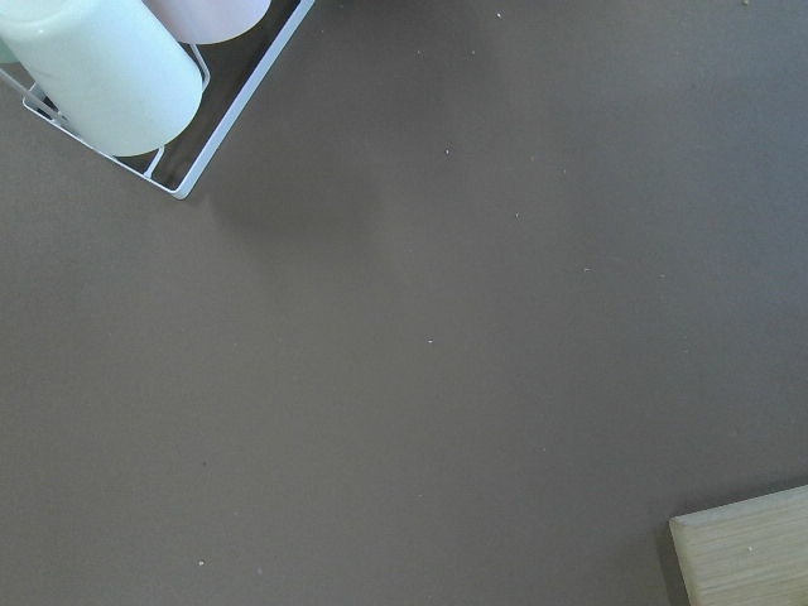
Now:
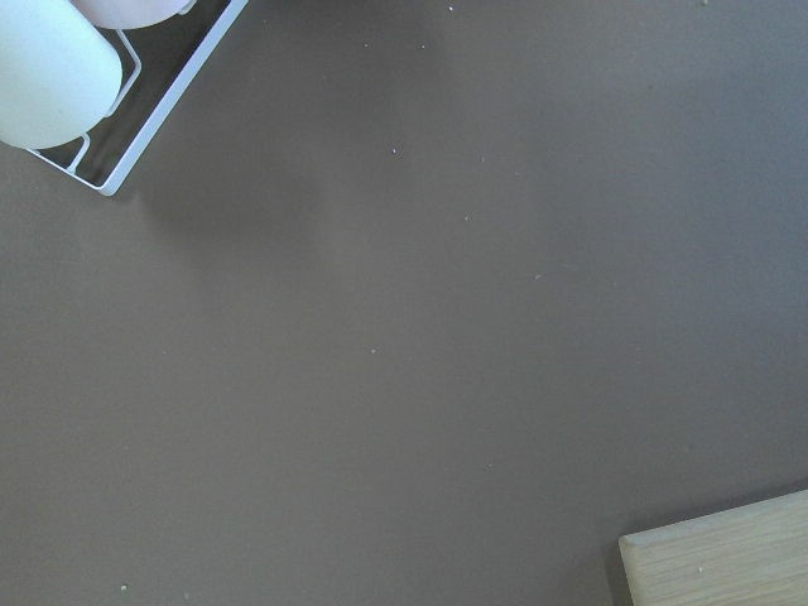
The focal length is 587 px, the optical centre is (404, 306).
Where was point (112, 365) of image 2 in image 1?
[188, 356]
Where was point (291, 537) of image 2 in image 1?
[356, 516]
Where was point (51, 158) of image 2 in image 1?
[129, 164]
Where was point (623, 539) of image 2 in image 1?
[673, 520]
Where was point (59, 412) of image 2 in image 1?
[141, 399]
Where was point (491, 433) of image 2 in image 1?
[545, 419]
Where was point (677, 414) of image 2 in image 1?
[724, 400]
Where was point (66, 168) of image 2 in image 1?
[142, 173]
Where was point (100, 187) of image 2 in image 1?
[174, 191]
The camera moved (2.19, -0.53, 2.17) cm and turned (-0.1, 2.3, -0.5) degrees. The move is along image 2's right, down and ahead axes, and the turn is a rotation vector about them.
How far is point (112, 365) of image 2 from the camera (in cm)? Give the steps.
Match in image 1: (188, 356)
Lens distortion: small
Without the rotation = (188, 356) rotated by (0.1, -2.3, 0.5) degrees = (160, 354)
Parallax in x = 160 - 112 = 48 px
Pixels from centre = 160 - 404 = -244 px
Depth = (focal length * move right - pixels from centre * move ahead) / parallax = (587 * 2.19 - (-244) * 2.17) / 48 = (1285.53 - (-529.48)) / 48 = 1815.01 / 48 = 37.8 cm
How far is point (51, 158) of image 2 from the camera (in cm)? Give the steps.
Match in image 1: (129, 164)
Lens distortion: small
Without the rotation = (129, 164) rotated by (0.1, -2.3, 0.5) degrees = (101, 158)
Parallax in x = 101 - 51 = 50 px
Pixels from centre = 101 - 404 = -303 px
Depth = (focal length * move right - pixels from centre * move ahead) / parallax = (587 * 2.19 - (-303) * 2.17) / 50 = (1285.53 - (-657.51)) / 50 = 1943.04 / 50 = 38.9 cm
